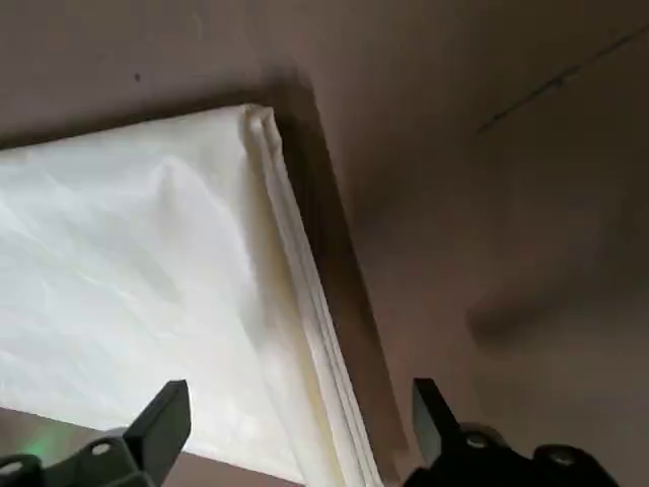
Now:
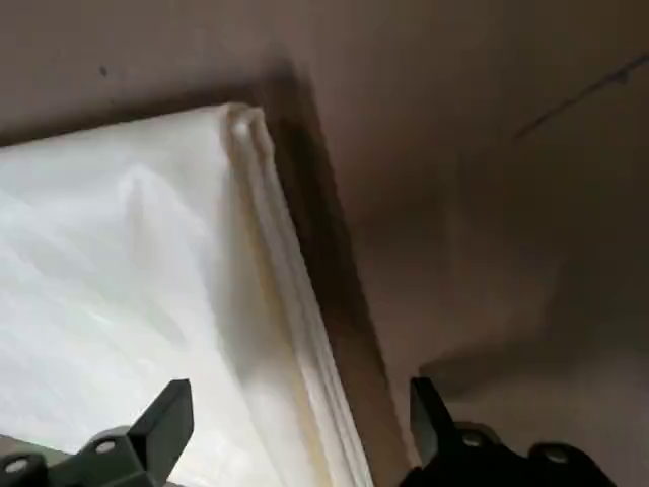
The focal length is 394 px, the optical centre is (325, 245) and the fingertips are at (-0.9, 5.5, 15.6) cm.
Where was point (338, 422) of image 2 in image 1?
[337, 385]
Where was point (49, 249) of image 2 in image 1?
[83, 231]
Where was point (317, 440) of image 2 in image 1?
[320, 400]
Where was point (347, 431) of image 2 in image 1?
[345, 392]
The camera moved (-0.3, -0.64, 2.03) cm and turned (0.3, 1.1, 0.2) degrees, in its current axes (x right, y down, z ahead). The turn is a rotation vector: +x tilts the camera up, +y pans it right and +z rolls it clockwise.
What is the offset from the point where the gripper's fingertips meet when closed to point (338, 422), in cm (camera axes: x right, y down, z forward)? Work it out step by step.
Same point in image 1: (337, 385)
Lens distortion: small
Corrected for the turn = (337, 385) rotated by (-0.3, -1.1, -0.2) degrees = (330, 387)
Parallax in y = 387 - 422 = -35 px
Pixels from centre = 387 - 245 = 142 px
Depth = (focal length * move down - pixels from centre * move ahead) / parallax = (394 * (-0.64) - 142 * 2.03) / (-35) = (-252.16 - 288.26) / (-35) = -540.42 / (-35) = 15.4 cm
Right of the camera = (x - centre x) * depth / focal length = (338 - 325) * 15.4 / 394 = 0.5 cm
Down from the camera = (y - centre y) * depth / focal length = (422 - 245) * 15.4 / 394 = 6.9 cm
From the fingertips = (right, down, depth) - fingertips = (0.5, 6.9, 15.4) - (-0.9, 5.5, 15.6) = (1.4, 1.4, -0.2) cm
Would closing now pinch that exact spot? maybe
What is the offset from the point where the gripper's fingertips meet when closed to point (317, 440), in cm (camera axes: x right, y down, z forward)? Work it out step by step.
Same point in image 1: (320, 400)
Lens distortion: small
Corrected for the turn = (320, 400) rotated by (-0.3, -1.1, -0.2) degrees = (313, 402)
Parallax in y = 402 - 440 = -38 px
Pixels from centre = 402 - 245 = 157 px
Depth = (focal length * move down - pixels from centre * move ahead) / parallax = (394 * (-0.64) - 157 * 2.03) / (-38) = (-252.16 - 318.71) / (-38) = -570.87 / (-38) = 15.0 cm
Right of the camera = (x - centre x) * depth / focal length = (317 - 325) * 15.0 / 394 = -0.3 cm
Down from the camera = (y - centre y) * depth / focal length = (440 - 245) * 15.0 / 394 = 7.4 cm
From the fingertips = (right, down, depth) - fingertips = (-0.3, 7.4, 15.0) - (-0.9, 5.5, 15.6) = (0.6, 1.9, -0.6) cm
Would closing now pinch that exact spot? no
